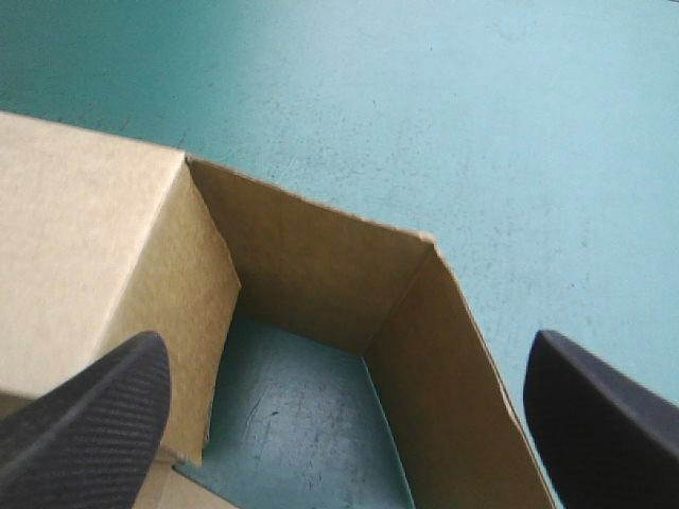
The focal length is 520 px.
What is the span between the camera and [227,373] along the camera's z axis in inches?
13.52

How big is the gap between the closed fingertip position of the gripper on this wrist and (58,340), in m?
0.093

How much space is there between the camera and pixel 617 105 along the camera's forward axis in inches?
19.57

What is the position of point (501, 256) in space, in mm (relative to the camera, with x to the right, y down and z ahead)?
(127, 20, 408)

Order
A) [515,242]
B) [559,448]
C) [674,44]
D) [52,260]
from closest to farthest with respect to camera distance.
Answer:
[559,448] → [52,260] → [515,242] → [674,44]

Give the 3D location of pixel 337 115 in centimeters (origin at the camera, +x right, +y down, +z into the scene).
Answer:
(0.0, -9.9, 45.1)

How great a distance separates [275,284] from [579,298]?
24.3cm

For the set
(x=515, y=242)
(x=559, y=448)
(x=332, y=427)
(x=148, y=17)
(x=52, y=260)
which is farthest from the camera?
(x=148, y=17)

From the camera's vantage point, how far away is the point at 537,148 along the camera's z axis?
46.0 cm

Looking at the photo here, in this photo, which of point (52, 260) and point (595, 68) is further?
point (595, 68)

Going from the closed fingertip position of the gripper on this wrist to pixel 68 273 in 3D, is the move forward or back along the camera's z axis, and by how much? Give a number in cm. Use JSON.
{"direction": "forward", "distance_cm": 4.8}

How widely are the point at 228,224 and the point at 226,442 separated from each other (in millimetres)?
155

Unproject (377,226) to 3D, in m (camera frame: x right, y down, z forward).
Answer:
(0.016, -0.001, 0.211)

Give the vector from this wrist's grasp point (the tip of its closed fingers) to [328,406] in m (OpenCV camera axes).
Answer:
(-0.008, 0.083, 0.220)

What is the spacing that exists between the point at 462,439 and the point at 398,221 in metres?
0.206

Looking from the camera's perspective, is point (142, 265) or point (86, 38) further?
point (86, 38)

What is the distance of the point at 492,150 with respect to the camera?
454mm

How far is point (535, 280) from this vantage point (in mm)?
402

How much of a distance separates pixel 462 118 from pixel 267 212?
0.290 metres

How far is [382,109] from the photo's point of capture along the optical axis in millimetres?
459

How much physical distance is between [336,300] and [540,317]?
181 mm

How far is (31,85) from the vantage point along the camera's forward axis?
431 millimetres

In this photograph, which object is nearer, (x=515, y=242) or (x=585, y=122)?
(x=515, y=242)

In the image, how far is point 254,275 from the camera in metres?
0.294

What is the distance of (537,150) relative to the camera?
460mm

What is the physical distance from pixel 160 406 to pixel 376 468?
248mm

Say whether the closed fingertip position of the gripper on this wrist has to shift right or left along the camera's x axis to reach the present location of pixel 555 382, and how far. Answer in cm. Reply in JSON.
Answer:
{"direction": "right", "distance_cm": 4.2}
